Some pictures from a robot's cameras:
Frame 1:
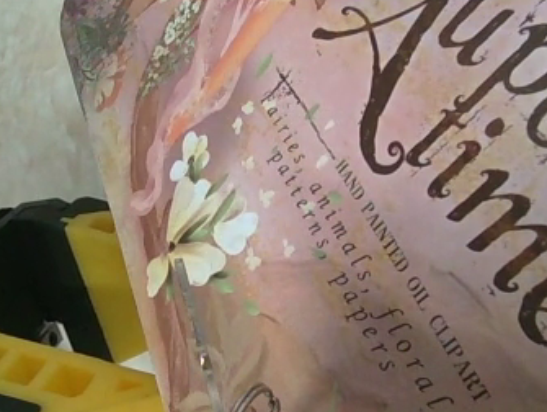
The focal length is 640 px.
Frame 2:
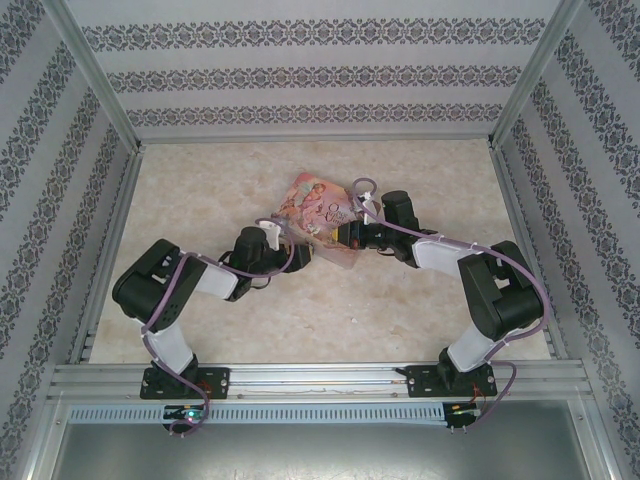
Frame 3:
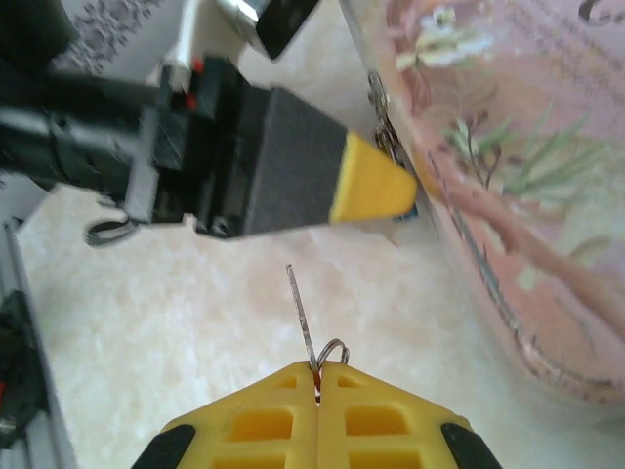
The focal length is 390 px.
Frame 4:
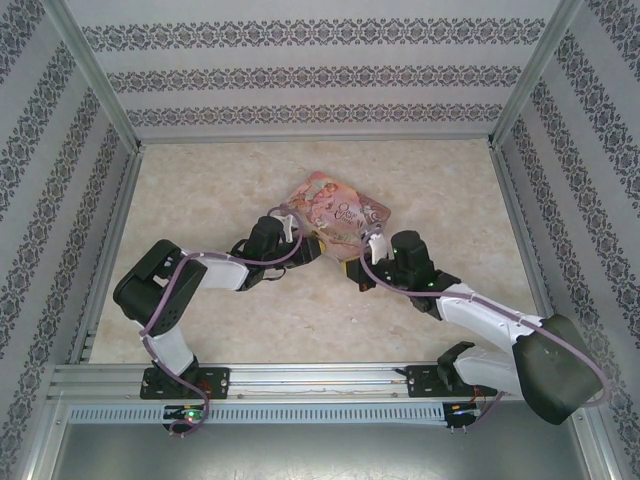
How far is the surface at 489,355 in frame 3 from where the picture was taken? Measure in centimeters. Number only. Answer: 18.0
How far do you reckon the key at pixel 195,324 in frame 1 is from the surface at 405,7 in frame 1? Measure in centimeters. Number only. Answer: 7.0
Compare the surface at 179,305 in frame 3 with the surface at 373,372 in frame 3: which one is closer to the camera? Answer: surface at 373,372 in frame 3
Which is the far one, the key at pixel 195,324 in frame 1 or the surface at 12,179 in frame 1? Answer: surface at 12,179 in frame 1
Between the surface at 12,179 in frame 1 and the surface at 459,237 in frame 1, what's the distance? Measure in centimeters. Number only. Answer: 39.4
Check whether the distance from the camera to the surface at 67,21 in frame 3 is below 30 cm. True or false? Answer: true
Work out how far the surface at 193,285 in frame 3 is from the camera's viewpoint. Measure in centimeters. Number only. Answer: 31.0
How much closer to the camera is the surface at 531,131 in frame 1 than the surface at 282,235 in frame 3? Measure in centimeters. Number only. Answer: 19.6
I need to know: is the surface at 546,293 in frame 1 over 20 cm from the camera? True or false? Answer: false
